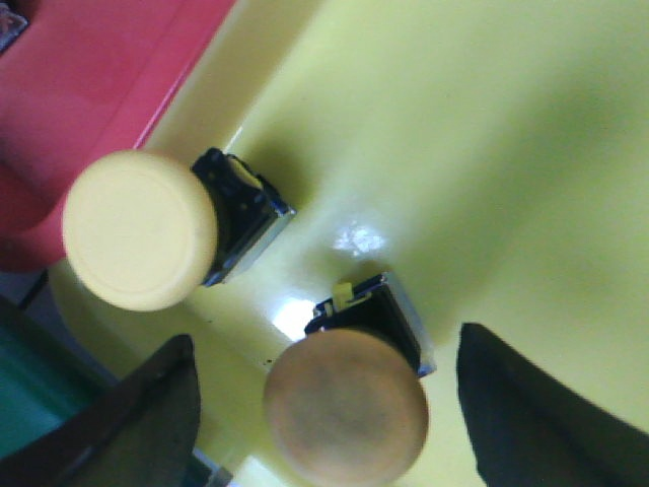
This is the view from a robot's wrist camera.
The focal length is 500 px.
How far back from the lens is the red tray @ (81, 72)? The depth is 20.1 cm.
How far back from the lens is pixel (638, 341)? The depth is 16.9 cm.
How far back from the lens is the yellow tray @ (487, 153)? The depth is 17.5 cm.
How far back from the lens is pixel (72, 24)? The depth is 20.0 cm.
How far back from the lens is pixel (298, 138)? The depth is 18.8 cm.
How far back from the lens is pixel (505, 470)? The depth is 9.1 cm.
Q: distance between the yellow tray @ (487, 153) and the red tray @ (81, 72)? About 16.0 cm apart.
